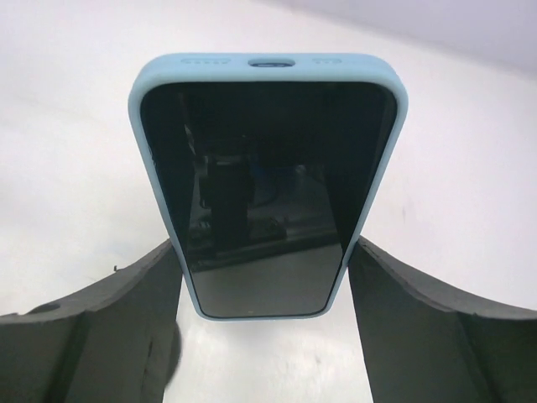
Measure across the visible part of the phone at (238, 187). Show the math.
Physical size ≈ 7.4 cm
Edge pixels: (152, 187), (377, 187)
Size in pixels = 377 − 152 = 225 px
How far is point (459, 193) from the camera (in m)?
0.394
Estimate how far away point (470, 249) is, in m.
0.374
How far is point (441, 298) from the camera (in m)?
0.078
